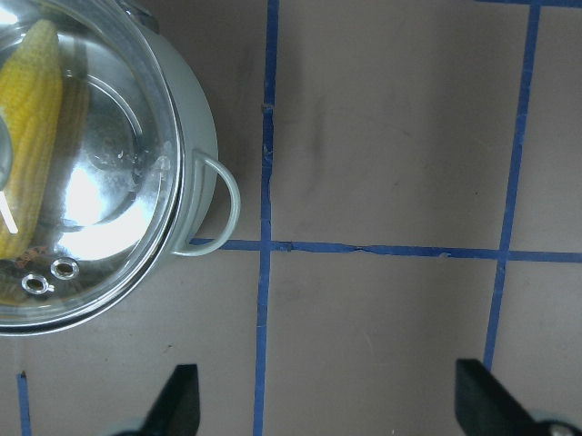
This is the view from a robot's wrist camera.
1. Determine the left-right offset of the corn from the fingertips. [millimeters]
199mm to the left
2. Advance the TCP 300mm along its approach direction: would it remain short of the corn?
no
3. Shift needed to aim at the lid, excluding any forward motion, in millimeters?
174mm to the left, 45mm up
4. From the wrist camera's point of view, how high or low is the corn relative to the gripper's aim, in millimeters?
115mm up
